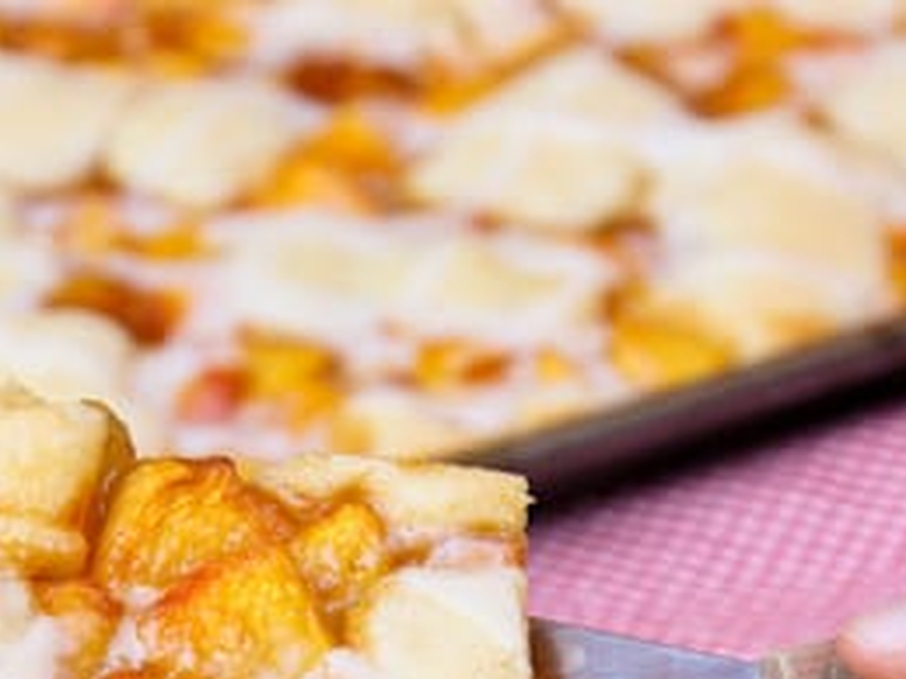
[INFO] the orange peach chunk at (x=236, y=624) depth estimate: 0.457 m
